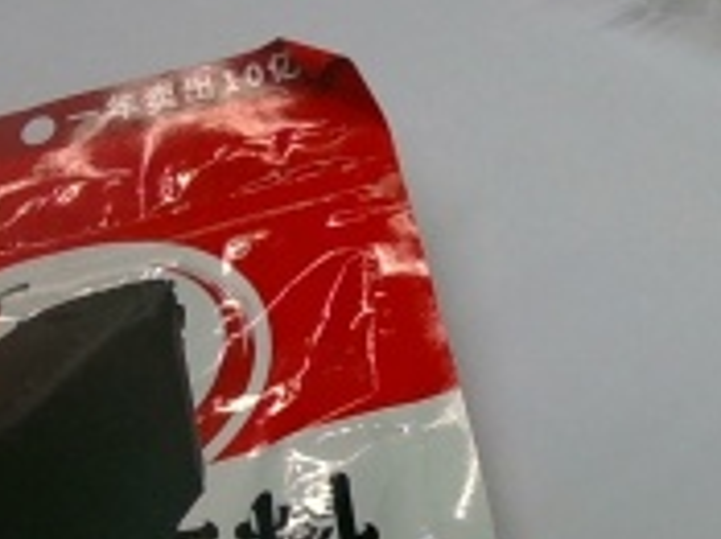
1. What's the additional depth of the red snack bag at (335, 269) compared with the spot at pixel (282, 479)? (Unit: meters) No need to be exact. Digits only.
0.03
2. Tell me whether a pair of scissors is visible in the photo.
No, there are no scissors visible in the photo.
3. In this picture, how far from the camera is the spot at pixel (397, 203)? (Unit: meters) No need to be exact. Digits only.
0.21
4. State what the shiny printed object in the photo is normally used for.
It is a packaging bag, normally used to hold and protect a product.
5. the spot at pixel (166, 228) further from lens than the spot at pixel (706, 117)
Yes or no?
no
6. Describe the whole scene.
A glossy, crinkled red and white plastic package with a round hole near its top edge lies on a plain pale surface. White Chinese characters and the number 10 run along its top, and bold black lettering is partly visible at the bottom. A dark, blocky shape covers part of the package at the lower left, and the picture is slightly blurry.
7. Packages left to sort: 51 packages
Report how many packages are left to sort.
There are 51 packages left to sort.
